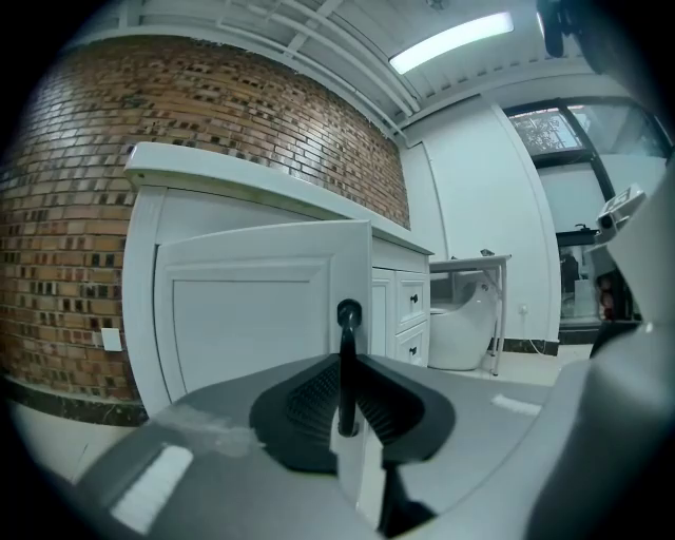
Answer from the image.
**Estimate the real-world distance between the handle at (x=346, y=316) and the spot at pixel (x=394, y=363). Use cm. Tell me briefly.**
Close to 4.9 cm.

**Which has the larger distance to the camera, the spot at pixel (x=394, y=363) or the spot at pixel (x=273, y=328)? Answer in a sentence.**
The spot at pixel (x=273, y=328), it's more distant.

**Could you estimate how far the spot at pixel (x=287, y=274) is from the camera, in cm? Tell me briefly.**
Looks like 13.6 cm.

